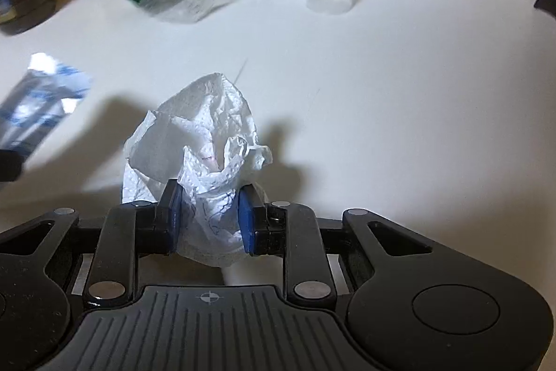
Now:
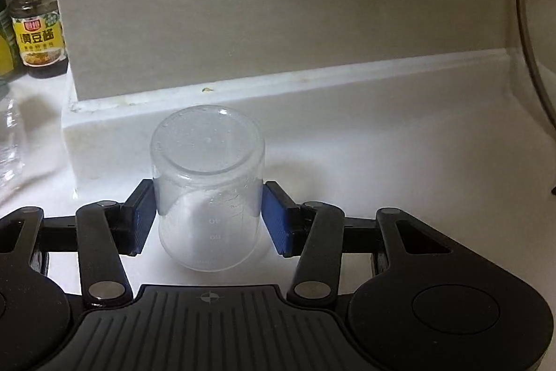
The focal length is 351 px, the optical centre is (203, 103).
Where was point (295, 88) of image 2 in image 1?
out of view
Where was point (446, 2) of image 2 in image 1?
out of view
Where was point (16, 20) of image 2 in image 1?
out of view
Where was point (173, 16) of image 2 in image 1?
out of view
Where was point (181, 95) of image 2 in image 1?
out of view
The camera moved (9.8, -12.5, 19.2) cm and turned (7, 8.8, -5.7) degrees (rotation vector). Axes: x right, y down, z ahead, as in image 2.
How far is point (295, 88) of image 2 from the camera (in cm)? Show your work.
Same point in image 1: out of view, so can't triangulate
Depth by eye: about 22.1 cm
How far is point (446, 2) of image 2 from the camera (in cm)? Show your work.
Same point in image 1: out of view, so can't triangulate
Depth by eye: about 23.0 cm
